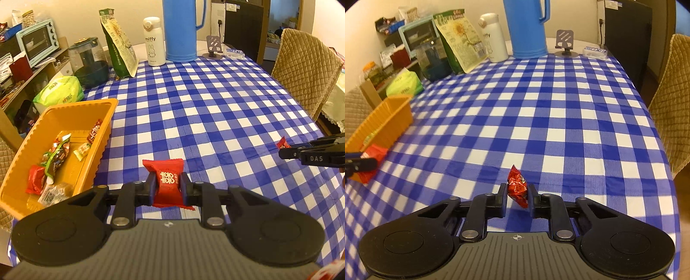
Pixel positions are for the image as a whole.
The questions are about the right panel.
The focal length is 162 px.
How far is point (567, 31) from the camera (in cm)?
41.7
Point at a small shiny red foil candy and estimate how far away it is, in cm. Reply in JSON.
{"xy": [516, 188], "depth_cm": 13.7}
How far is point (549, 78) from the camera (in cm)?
36.6
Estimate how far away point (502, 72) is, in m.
0.428
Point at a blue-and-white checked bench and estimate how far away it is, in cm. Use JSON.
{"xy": [560, 120], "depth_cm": 26.2}
